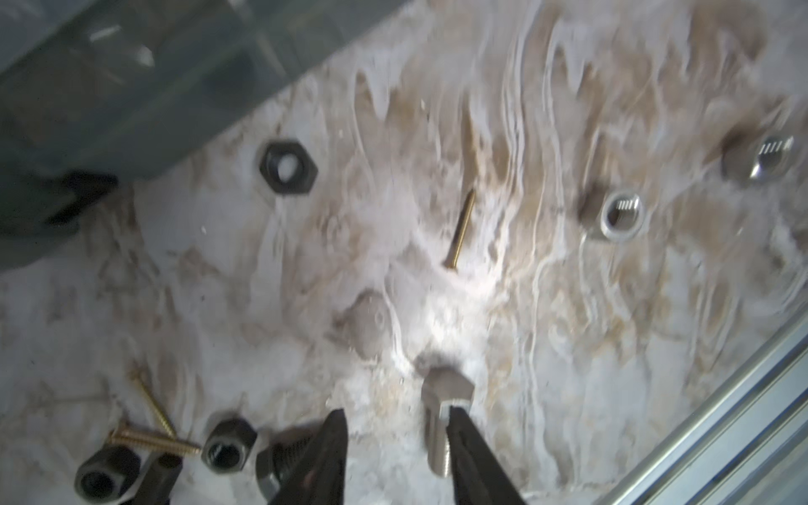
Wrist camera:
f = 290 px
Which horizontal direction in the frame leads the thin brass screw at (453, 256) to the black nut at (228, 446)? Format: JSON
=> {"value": "left"}
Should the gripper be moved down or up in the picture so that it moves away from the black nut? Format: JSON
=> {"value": "up"}
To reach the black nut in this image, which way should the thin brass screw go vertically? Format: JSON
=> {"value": "down"}
